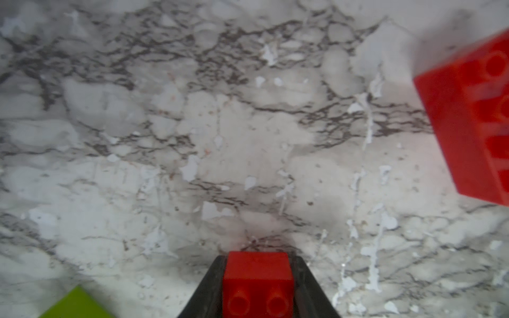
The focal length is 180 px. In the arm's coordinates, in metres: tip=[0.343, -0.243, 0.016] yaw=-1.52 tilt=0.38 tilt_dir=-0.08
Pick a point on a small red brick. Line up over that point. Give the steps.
Small red brick: pixel (257, 284)
Where the gripper would land: (257, 263)
Error right in the image ≈ -0.001 m
Error up in the image ≈ 0.006 m (measured parallel to the ground, though from here the point appears below the landing spot)
Image right, in the arm's axes = (cos(yaw), sin(yaw)) = (cos(-1.52), sin(-1.52)) = (0.051, -0.999)
Image up, in the arm's axes = (-sin(yaw), cos(yaw)) = (0.999, 0.051)
Move = error right × image right + error up × image up = -0.001 × (0.051, -0.999) + 0.006 × (0.999, 0.051) = (0.006, 0.001) m
New position = tip + move = (0.343, -0.243) + (0.006, 0.001) = (0.349, -0.242) m
Length of the move = √(0.006² + 0.001²) = 0.006 m
Lined up already (within 0.02 m)? 0.006 < 0.02, so yes
